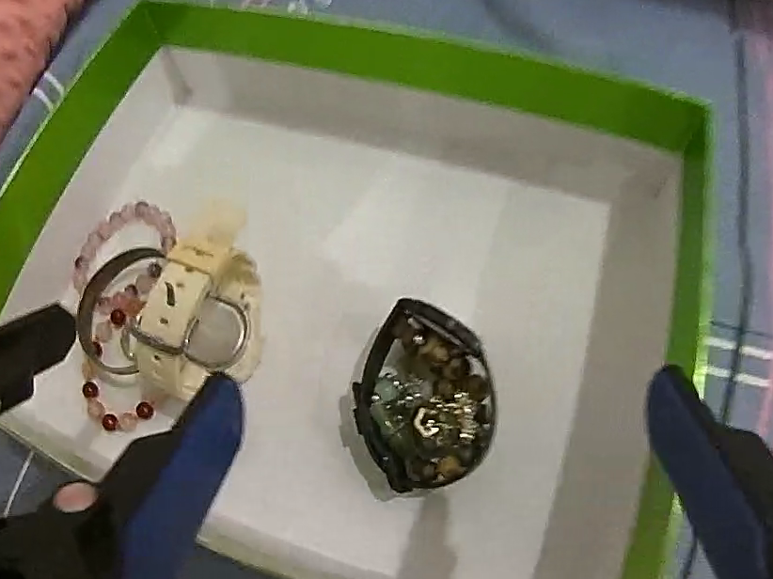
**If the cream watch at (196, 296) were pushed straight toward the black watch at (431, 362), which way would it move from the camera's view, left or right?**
right

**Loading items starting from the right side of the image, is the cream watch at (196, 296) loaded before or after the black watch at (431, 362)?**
after

